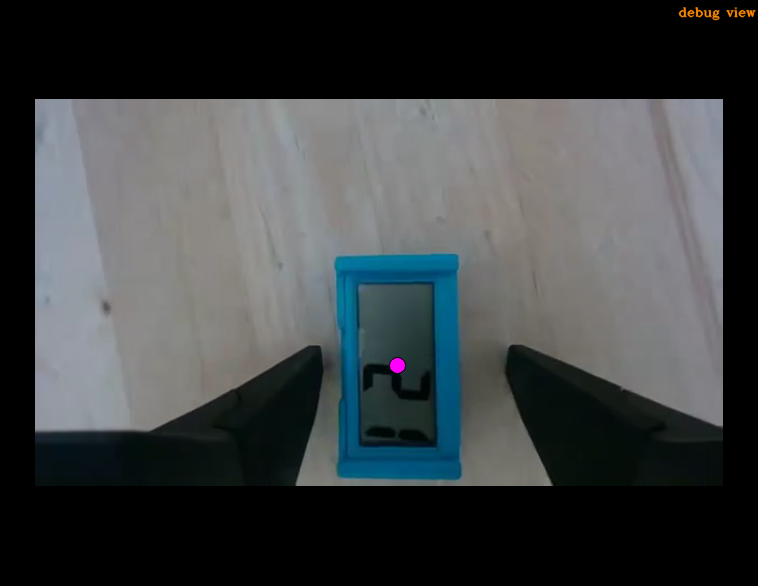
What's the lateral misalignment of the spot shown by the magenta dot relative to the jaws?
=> left by 0.6 cm
